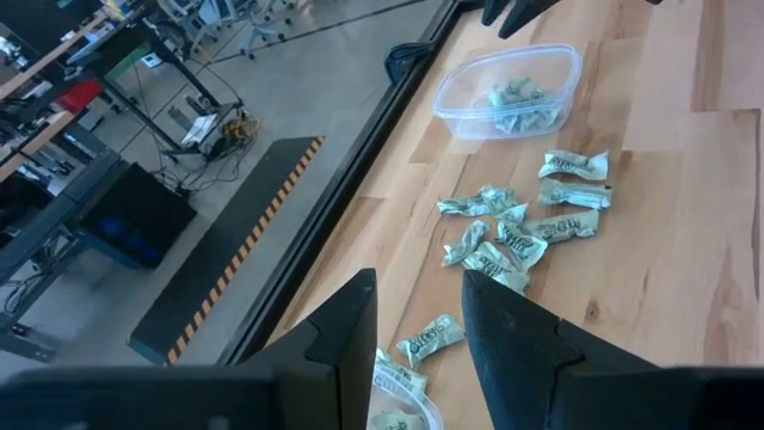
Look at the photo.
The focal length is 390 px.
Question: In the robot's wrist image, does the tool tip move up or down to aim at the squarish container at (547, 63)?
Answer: up

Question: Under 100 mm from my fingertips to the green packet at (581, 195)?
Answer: no

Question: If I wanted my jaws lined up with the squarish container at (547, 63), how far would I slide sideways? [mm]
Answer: 166 to the right

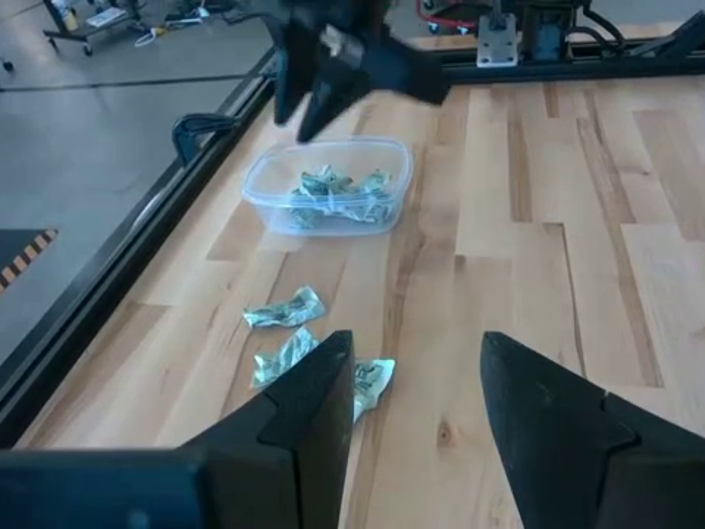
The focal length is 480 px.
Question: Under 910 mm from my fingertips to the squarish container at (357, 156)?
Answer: yes

